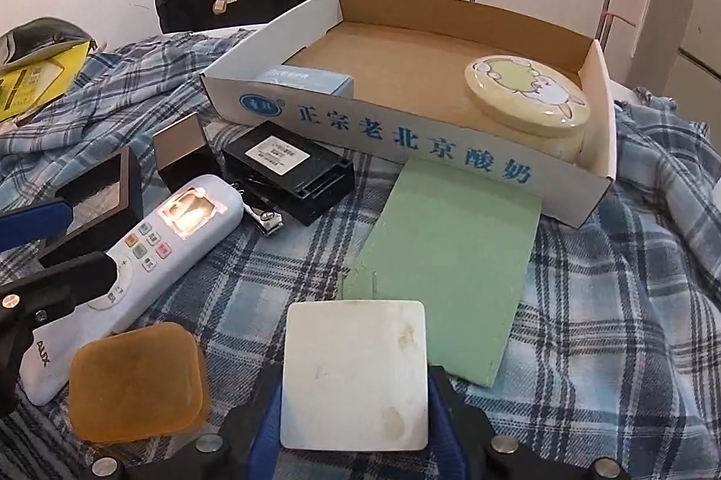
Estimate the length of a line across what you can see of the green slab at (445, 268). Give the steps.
Actual span ≈ 7.1 cm
Opposite edges: (364, 242), (522, 293)
Span in the image = sqrt((522 - 364)^2 + (293 - 242)^2) = 166 px
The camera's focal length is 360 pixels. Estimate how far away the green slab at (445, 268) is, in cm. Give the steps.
Distance = focal length * actual span / span in the image = 360 * 7.1 / 166 = 15.4 cm
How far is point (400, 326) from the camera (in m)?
0.114
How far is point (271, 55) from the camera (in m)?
0.239
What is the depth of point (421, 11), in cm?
25.0
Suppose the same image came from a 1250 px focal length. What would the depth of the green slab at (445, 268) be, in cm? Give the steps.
Distance = focal length * actual span / span in the image = 1250 * 7.1 / 166 = 53.5 cm
